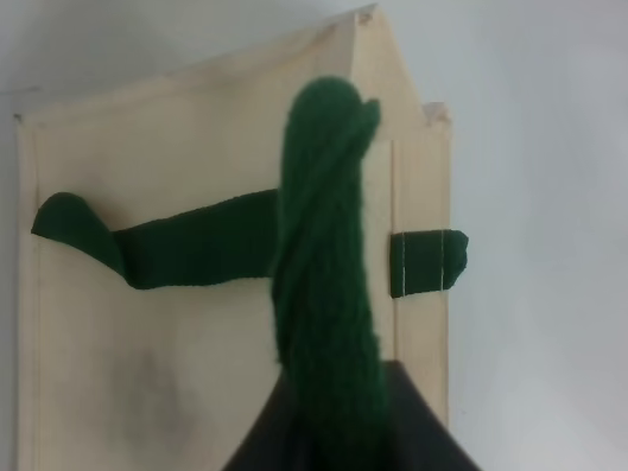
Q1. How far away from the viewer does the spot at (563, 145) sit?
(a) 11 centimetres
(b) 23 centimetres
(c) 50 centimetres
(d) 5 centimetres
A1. c

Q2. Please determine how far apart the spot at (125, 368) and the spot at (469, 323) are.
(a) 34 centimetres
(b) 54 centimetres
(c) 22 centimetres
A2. c

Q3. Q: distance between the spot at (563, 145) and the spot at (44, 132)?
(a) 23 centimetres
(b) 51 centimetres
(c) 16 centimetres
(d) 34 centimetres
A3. d

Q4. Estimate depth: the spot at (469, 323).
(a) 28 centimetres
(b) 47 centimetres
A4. b

